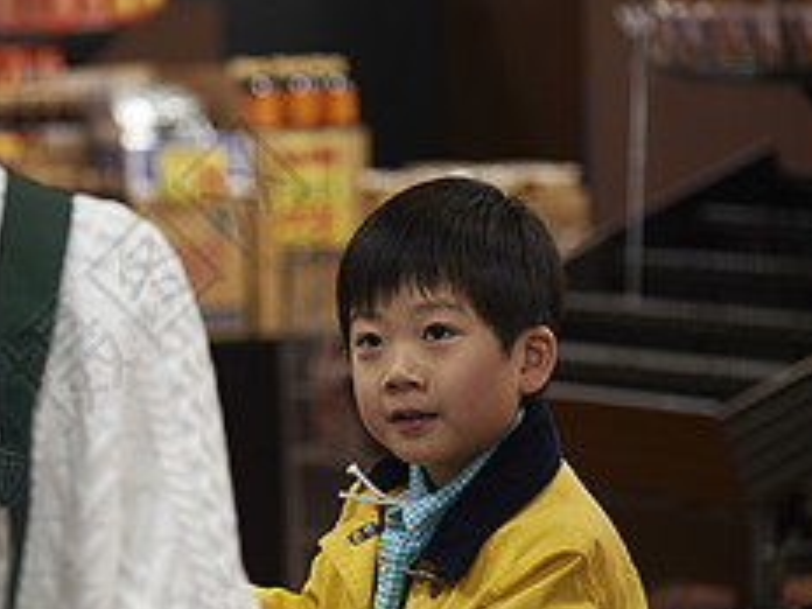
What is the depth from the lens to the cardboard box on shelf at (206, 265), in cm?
606.2
